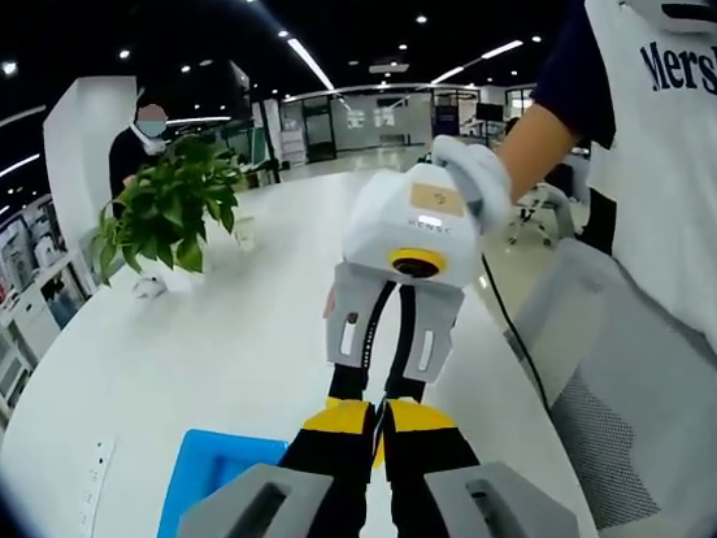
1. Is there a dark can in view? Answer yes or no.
No
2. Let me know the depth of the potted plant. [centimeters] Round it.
40
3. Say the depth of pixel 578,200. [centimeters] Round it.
290
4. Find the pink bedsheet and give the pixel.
Can't see any pink bedsheet
